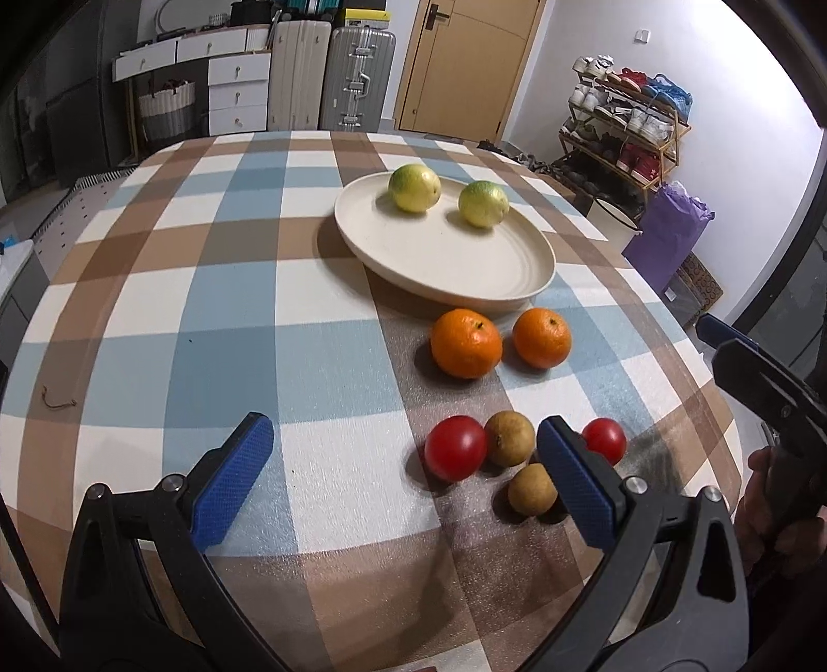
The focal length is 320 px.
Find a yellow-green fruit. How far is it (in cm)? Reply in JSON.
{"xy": [414, 187], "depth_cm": 28.4}
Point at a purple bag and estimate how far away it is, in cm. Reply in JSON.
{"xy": [670, 241], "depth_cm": 102.5}
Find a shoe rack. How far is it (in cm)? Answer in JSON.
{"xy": [633, 138], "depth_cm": 111.7}
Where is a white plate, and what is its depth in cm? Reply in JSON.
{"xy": [432, 255], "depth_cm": 27.3}
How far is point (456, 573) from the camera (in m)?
0.118
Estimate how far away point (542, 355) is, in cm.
19.9
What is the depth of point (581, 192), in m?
1.454
